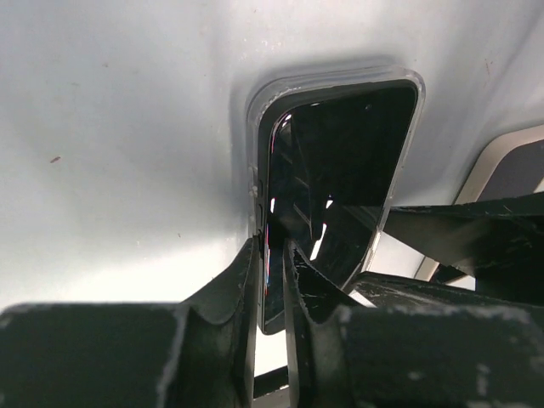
[request] Question for the scene: gripper goes 0.05 m ahead in its facing direction — is the phone near <335, 132> still beyond it?
A: No
B: Yes
[reply] A: No
[request] What's the left-right separation from the fingertips to the phone near <335, 132>?
A: 0.025 m right
B: 0.025 m left
[reply] A: 0.025 m right
